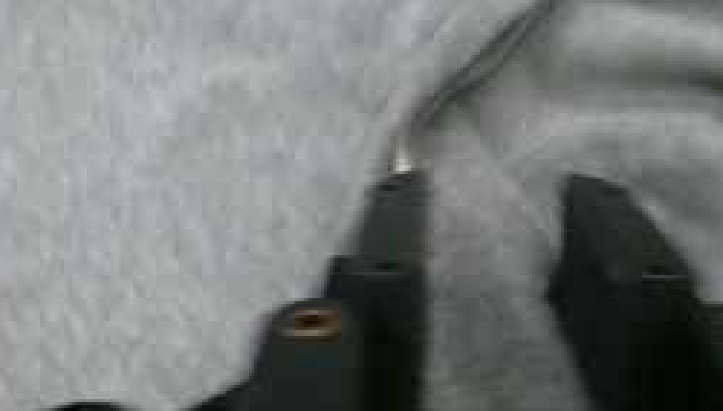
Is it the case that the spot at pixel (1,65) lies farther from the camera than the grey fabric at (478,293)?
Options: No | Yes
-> Yes
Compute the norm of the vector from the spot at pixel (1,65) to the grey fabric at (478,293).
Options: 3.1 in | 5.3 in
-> 5.3 in
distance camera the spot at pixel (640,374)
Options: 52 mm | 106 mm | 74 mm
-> 74 mm
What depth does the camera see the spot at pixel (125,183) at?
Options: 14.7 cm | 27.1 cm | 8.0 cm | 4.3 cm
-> 14.7 cm
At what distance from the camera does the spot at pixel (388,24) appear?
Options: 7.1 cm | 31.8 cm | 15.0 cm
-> 15.0 cm
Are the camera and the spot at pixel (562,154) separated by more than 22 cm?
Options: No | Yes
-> No
